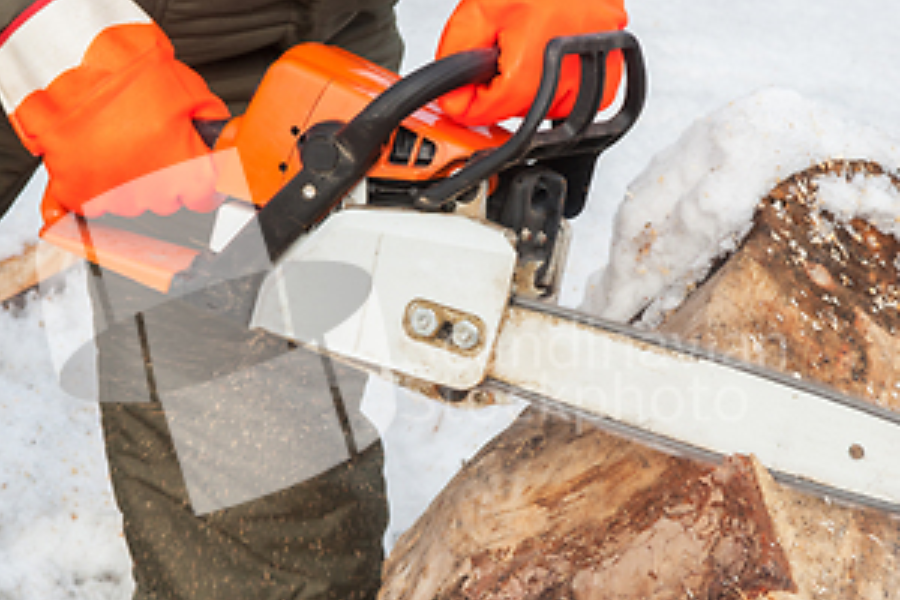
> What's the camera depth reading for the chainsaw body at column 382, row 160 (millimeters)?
roughly 1140 mm
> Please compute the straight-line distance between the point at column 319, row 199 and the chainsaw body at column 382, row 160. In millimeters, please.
roughly 50 mm
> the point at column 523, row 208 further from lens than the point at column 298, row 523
nope
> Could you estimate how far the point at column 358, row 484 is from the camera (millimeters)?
roughly 1572 mm
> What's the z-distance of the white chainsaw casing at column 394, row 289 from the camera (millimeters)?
roughly 1146 mm
